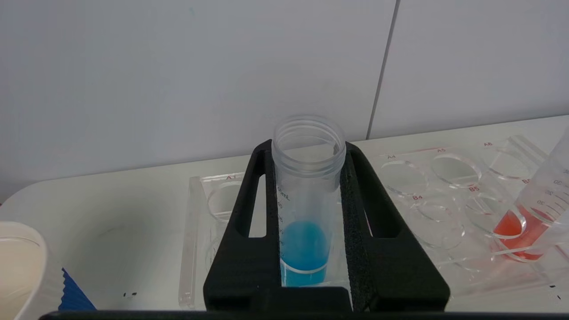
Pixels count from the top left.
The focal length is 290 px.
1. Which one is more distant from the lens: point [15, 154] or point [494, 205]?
point [15, 154]
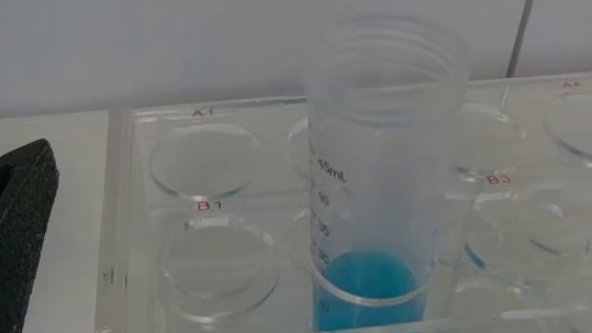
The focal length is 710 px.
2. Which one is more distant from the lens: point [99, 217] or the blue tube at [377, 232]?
point [99, 217]
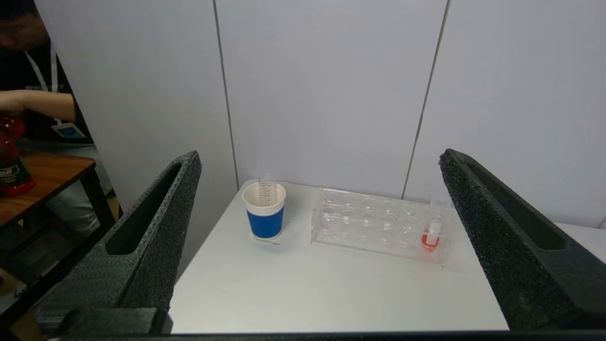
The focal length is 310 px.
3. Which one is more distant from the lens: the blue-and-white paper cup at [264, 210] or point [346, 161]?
point [346, 161]
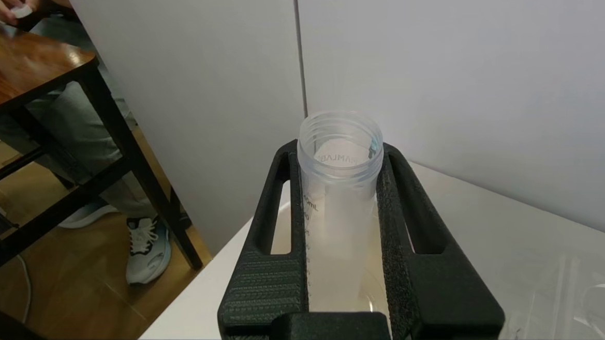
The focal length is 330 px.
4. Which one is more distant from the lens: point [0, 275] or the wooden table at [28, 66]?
point [0, 275]
